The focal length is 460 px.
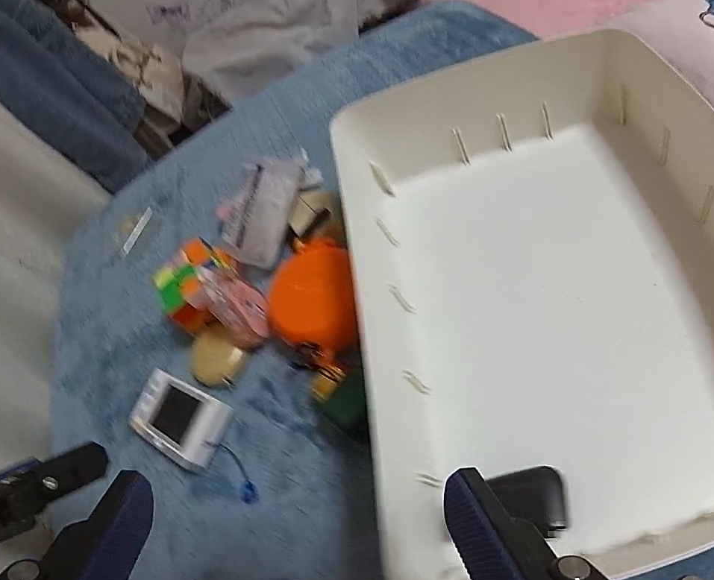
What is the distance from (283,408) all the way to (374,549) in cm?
11.9

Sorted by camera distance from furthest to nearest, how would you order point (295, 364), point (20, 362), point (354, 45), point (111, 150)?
1. point (111, 150)
2. point (354, 45)
3. point (20, 362)
4. point (295, 364)

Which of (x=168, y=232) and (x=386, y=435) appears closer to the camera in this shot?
(x=386, y=435)

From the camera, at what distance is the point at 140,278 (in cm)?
46.6

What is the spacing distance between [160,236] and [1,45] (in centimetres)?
56.2

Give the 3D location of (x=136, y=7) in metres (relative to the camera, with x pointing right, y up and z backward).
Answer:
(-0.510, 0.733, -0.899)

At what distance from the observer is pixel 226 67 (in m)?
0.879

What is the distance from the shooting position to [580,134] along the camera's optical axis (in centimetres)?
33.0

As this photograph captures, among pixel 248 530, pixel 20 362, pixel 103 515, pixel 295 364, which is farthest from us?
pixel 20 362

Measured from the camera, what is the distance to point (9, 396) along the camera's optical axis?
1.291ft

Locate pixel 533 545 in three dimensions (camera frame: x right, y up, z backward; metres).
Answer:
(0.037, -0.049, -0.077)

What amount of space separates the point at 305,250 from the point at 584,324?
0.198 metres

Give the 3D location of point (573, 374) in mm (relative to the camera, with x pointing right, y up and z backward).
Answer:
(128, -45, -245)

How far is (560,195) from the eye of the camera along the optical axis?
311mm

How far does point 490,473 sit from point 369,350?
0.336ft

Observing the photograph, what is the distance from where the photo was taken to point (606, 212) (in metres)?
0.290

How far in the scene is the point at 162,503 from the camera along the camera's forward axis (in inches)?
12.09

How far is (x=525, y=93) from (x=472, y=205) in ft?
0.326

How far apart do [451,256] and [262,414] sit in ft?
0.574

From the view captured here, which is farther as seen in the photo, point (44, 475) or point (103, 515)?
point (44, 475)

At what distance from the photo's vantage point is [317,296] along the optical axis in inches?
11.87

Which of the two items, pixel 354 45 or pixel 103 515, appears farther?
pixel 354 45

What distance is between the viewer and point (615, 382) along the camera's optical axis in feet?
0.763
